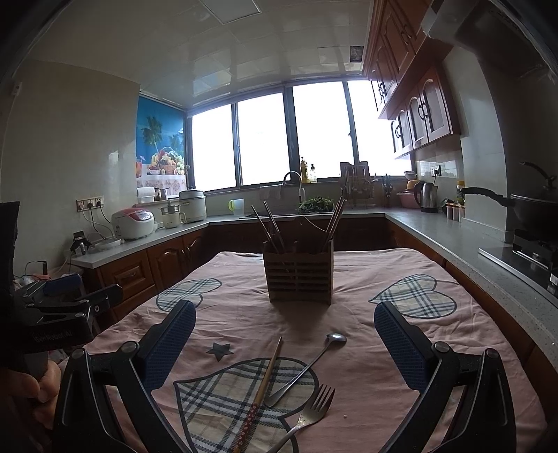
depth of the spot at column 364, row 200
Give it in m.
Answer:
1.76 meters
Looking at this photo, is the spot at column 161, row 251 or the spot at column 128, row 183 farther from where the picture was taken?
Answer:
the spot at column 128, row 183
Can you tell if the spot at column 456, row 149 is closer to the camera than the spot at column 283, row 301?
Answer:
nope
